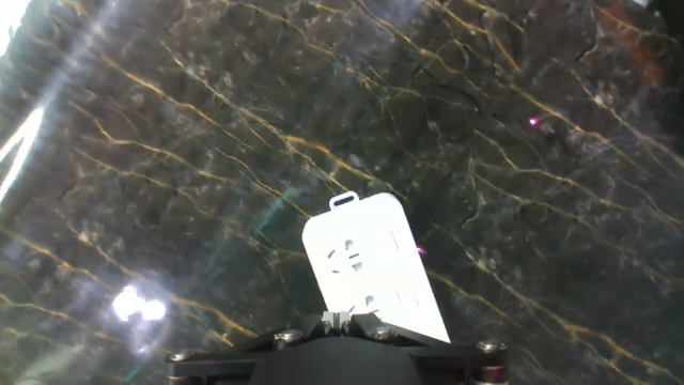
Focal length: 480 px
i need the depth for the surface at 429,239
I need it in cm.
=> 34.9
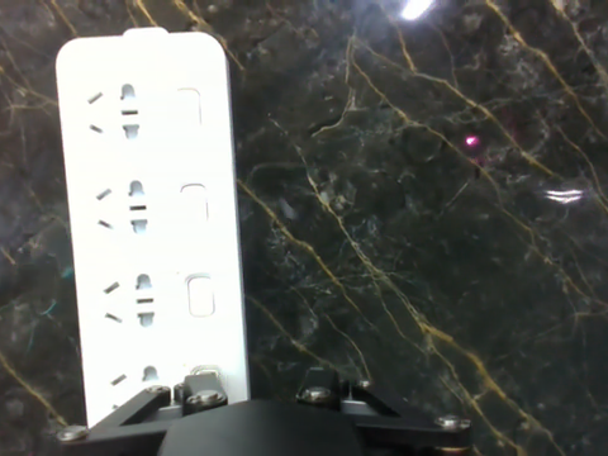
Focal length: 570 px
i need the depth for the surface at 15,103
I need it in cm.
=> 26.0
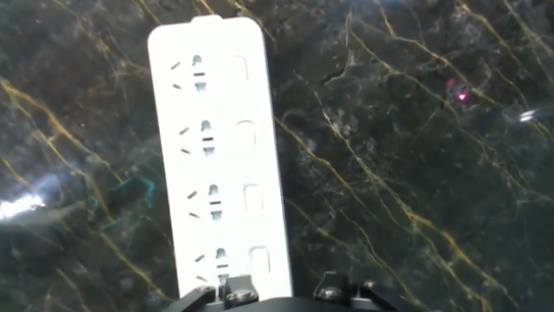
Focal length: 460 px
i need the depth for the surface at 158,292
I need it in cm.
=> 32.4
